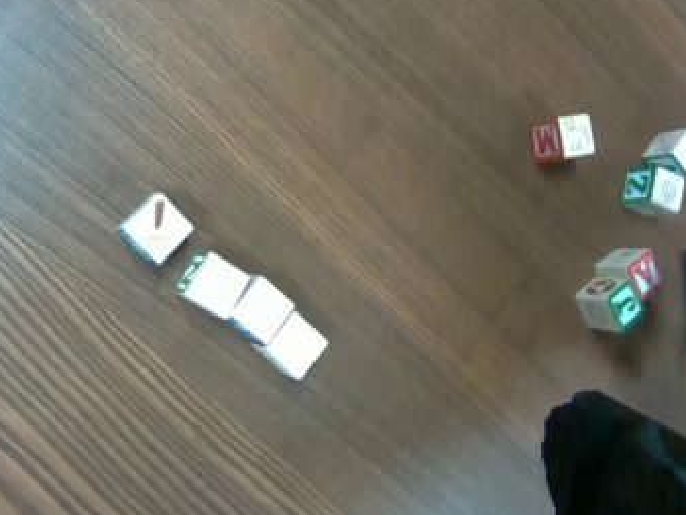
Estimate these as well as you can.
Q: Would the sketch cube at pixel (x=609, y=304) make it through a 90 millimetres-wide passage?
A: Yes.
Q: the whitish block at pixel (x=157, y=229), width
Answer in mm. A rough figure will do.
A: Roughly 33 millimetres.
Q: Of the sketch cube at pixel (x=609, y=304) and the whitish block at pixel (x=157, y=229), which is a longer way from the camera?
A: The sketch cube.
